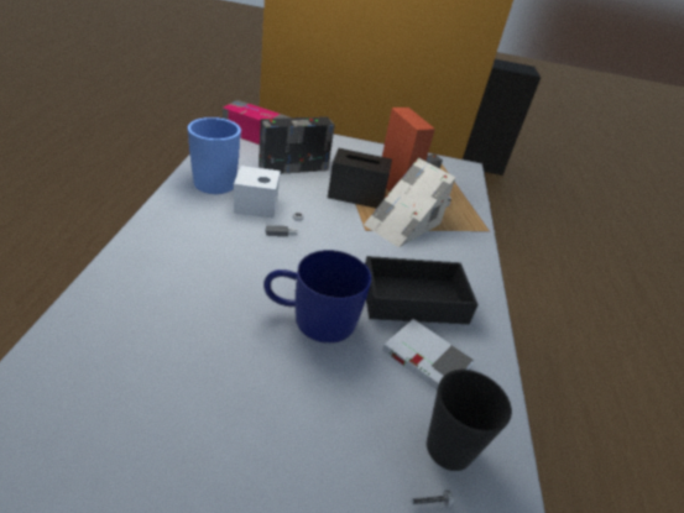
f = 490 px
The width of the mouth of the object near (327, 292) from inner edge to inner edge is 89 mm.
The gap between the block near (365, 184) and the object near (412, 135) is 12 mm.
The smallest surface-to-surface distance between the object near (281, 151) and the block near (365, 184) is 45 mm.
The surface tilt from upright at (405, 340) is 90 degrees.
